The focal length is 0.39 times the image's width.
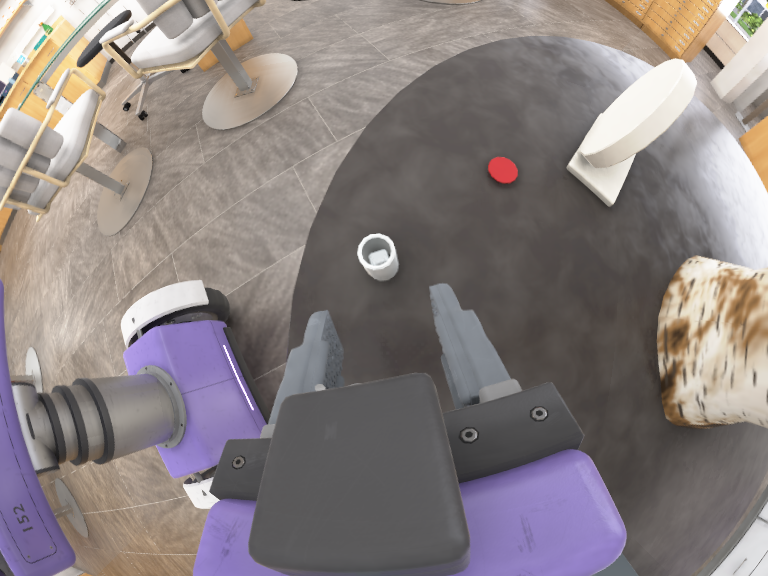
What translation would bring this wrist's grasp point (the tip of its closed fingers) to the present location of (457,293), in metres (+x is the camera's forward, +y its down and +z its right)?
(0.115, -0.012, 0.069)

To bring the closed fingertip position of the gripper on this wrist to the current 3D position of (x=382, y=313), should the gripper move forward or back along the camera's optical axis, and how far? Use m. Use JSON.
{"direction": "forward", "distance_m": 0.119}

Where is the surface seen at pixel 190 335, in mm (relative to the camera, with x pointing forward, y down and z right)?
(614, 116, -472)

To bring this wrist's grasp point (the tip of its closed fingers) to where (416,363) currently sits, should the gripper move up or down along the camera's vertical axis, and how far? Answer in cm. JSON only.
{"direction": "down", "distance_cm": 5.2}

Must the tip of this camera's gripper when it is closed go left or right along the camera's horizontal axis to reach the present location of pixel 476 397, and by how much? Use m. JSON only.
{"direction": "right", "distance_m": 0.028}

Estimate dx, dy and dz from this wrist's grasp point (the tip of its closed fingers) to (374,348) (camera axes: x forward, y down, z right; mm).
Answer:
(115, 39, -9)

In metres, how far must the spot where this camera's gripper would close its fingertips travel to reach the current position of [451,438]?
0.099

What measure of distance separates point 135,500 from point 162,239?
4.307 ft

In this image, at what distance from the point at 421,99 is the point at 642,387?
428 mm

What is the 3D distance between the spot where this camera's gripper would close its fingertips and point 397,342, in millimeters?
119

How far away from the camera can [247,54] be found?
112.8 centimetres

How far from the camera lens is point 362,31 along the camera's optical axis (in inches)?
41.94

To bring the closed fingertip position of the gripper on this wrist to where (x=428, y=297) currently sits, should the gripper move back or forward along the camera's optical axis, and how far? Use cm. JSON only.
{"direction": "forward", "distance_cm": 11.7}

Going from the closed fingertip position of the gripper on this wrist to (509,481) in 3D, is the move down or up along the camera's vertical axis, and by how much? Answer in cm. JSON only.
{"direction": "down", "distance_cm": 2.2}

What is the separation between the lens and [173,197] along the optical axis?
101.7cm

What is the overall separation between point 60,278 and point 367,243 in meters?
2.217

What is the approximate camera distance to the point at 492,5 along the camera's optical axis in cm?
104.4

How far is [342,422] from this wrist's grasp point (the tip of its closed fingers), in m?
0.111

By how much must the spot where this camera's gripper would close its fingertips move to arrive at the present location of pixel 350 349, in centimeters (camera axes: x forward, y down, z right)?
(11.7, 4.1, -3.1)

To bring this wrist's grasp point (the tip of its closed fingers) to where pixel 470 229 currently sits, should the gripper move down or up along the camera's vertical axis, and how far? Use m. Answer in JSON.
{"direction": "up", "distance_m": 0.074}
